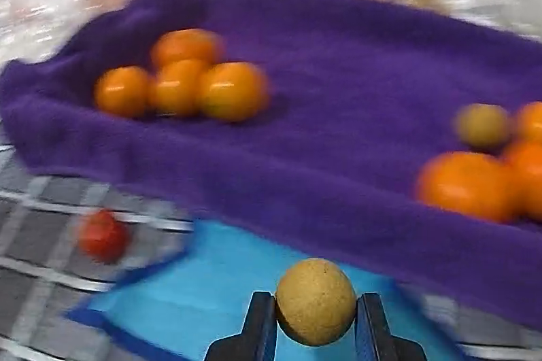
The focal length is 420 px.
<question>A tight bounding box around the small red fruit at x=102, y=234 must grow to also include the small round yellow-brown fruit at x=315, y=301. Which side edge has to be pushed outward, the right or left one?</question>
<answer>right</answer>
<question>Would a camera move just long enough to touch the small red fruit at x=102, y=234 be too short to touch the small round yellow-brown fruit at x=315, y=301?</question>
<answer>no</answer>
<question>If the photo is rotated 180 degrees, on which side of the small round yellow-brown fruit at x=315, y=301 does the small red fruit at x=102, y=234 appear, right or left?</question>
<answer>right</answer>
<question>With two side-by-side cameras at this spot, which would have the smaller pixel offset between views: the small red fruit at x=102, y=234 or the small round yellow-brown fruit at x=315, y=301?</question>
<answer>the small red fruit</answer>
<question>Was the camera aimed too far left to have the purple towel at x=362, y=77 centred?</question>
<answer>yes</answer>
